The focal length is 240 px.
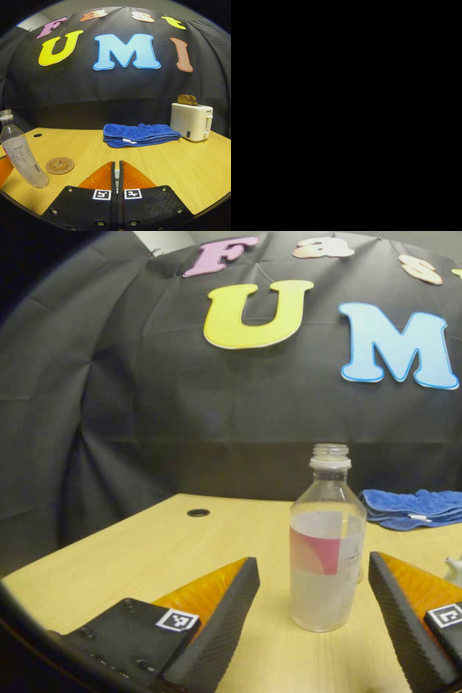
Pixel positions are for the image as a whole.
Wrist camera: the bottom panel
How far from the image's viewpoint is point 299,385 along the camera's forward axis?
0.56 metres

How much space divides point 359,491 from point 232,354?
56.8cm

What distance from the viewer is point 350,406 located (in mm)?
531

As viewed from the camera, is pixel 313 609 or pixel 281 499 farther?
pixel 281 499

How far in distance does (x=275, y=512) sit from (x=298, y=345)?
0.51 m

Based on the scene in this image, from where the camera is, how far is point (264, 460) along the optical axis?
0.62 m

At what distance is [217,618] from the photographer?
0.08 meters

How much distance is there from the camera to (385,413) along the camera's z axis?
1.653 ft

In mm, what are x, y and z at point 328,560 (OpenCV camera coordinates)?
(67, 85, 148)

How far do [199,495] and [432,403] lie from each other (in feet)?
2.48

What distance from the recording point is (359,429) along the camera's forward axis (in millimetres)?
533

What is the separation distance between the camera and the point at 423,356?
0.44 m

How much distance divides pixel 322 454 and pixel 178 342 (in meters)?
0.70

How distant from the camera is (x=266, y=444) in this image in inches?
24.08

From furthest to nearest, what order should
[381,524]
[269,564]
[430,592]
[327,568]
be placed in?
[381,524] > [269,564] > [327,568] > [430,592]

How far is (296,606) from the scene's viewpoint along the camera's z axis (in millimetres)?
179

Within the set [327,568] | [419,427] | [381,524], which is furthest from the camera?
[419,427]

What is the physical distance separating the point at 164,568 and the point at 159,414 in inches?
20.47

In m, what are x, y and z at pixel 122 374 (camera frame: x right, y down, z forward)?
(-0.419, -0.341, 0.731)

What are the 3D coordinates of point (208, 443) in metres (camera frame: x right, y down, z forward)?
(-0.064, -0.060, 0.660)

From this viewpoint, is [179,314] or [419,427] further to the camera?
[179,314]

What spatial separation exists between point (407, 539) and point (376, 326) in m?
0.65

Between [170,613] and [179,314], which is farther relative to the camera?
[179,314]
